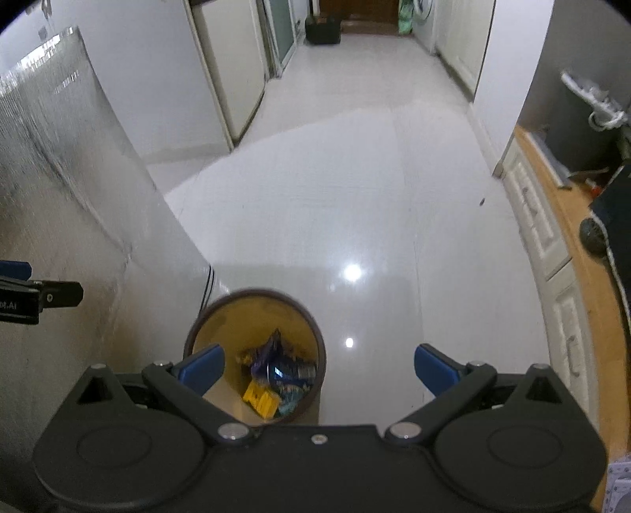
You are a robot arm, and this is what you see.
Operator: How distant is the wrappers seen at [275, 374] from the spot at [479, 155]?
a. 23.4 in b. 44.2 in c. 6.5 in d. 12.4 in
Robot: b
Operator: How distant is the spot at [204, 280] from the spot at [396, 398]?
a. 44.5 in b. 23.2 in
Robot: b
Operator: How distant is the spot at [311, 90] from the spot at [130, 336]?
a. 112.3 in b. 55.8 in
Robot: b
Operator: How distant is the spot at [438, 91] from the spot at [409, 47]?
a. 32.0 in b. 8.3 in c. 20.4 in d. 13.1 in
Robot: a
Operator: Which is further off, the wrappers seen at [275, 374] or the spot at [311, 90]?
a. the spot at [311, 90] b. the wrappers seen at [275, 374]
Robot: a
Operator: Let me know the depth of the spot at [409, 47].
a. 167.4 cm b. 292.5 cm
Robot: a
